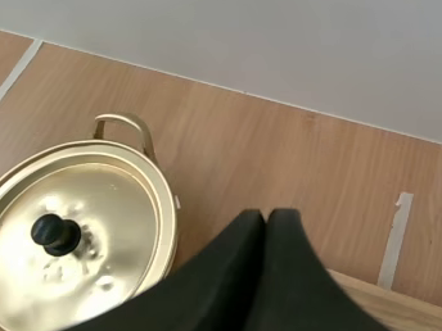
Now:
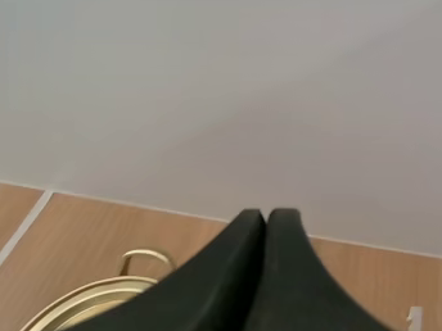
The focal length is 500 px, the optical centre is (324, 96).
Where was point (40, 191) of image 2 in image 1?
[30, 40]
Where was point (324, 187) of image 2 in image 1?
[317, 60]
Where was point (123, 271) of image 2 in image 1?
[97, 133]
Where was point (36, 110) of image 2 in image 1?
out of view
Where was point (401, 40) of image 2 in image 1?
out of view
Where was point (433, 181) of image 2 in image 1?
[439, 65]
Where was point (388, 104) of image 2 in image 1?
out of view
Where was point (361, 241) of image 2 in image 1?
[358, 119]
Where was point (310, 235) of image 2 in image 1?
[305, 107]
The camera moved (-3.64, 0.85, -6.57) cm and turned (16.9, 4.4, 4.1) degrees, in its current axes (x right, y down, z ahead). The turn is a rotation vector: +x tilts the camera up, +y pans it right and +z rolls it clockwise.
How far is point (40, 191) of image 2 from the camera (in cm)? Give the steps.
Same point in image 1: (30, 40)
Lens distortion: small
Without the rotation = (30, 40) rotated by (-16.9, -4.4, -4.1) degrees = (-28, 214)
Disparity in x = -28 - 40 = -68 px
Pixels from centre = -28 - 324 = -352 px
Depth = (focal length · move right - pixels from centre · move ahead) / disparity = (500 · (-3.64) - (-352) · (-6.57)) / (-68) = (-1820 - 2312.64) / (-68) = -4132.64 / (-68) = 60.8 cm
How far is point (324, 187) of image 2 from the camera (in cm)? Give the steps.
Same point in image 1: (317, 60)
Lens distortion: small
Without the rotation = (317, 60) rotated by (-16.9, -4.4, -4.1) degrees = (280, 212)
Disparity in x = 280 - 324 = -44 px
Pixels from centre = 280 - 324 = -44 px
Depth = (focal length · move right - pixels from centre · move ahead) / disparity = (500 · (-3.64) - (-44) · (-6.57)) / (-44) = (-1820 - 289.08) / (-44) = -2109.08 / (-44) = 47.9 cm
